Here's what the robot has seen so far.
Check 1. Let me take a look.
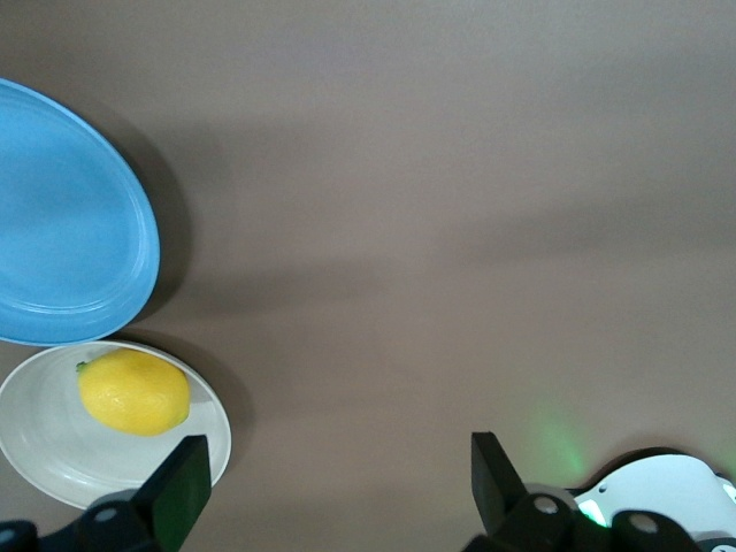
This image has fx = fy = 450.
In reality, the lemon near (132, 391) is 86mm wide.
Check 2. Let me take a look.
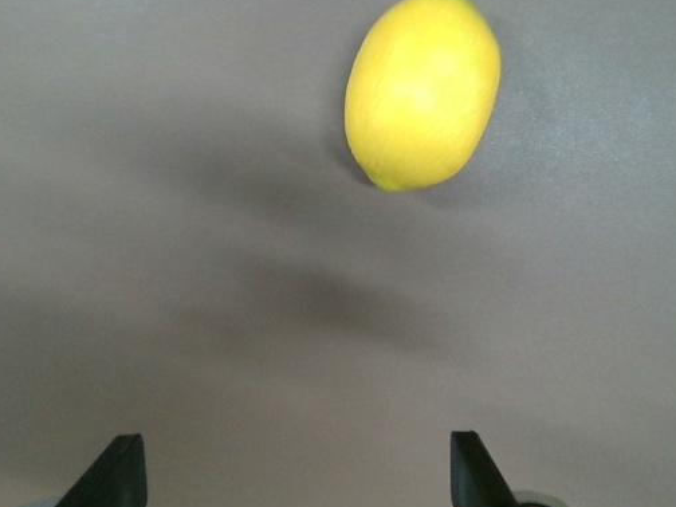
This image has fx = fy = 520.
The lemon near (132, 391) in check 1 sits 339mm from the camera.
